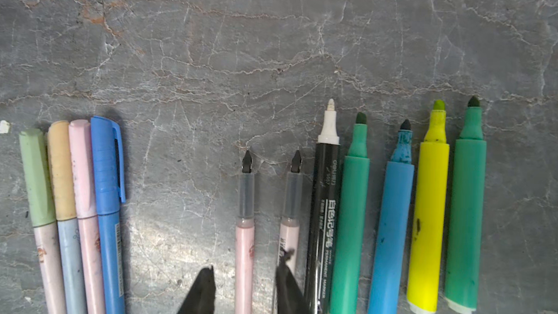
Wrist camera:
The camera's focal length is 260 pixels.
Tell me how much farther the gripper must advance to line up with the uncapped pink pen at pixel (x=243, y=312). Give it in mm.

36

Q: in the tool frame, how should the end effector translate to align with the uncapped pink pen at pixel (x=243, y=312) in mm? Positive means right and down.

+2, +77

